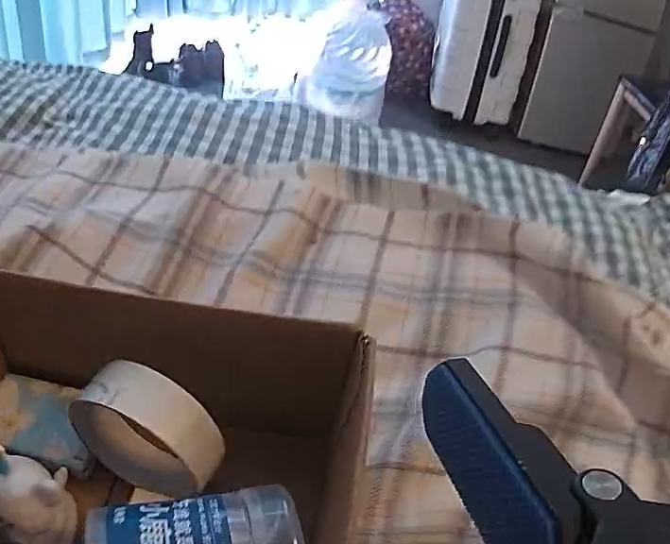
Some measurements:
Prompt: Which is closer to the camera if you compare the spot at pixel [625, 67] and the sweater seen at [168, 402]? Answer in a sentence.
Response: The camera can't see the sweater from here.

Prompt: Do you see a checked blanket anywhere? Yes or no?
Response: Yes.

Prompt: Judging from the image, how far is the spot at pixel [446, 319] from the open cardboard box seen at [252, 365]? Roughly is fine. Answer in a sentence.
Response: That's roughly 16 cm.

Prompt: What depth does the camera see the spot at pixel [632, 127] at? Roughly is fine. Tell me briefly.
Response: About 145 cm from the camera.

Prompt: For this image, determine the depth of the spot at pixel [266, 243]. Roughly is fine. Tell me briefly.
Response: 42 cm or so.

